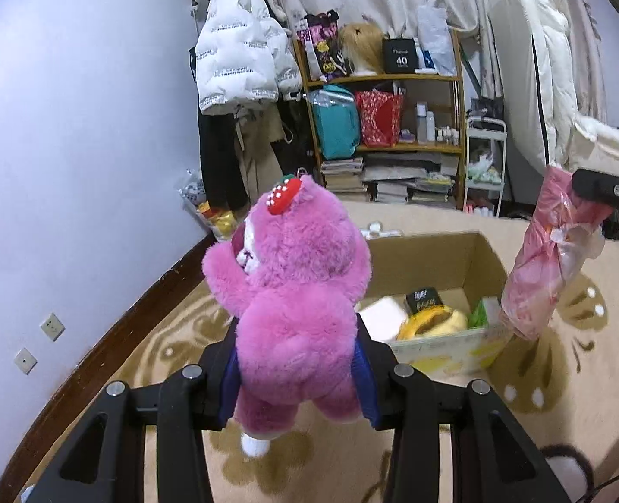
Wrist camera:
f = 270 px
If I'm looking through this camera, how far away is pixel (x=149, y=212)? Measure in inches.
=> 40.6
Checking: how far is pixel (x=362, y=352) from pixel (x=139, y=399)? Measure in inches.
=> 3.1
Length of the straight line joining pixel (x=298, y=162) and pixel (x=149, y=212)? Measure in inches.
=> 29.9
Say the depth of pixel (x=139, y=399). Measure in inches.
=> 2.4
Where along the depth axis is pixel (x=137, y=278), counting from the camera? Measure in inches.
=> 40.4
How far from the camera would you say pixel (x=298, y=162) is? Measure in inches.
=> 50.4
